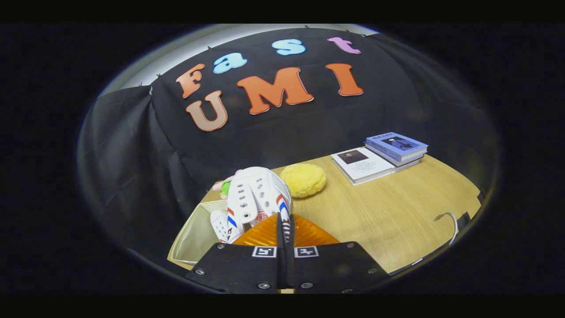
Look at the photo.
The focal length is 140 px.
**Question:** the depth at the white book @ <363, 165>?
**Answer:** About 49.8 cm.

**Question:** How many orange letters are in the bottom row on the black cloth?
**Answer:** There are two bright orange letters, M and I, beside a tan U.

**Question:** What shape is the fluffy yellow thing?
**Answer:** Rounded, like an oval

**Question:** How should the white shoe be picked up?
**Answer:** Grip it firmly by its upper and lift it steadily.

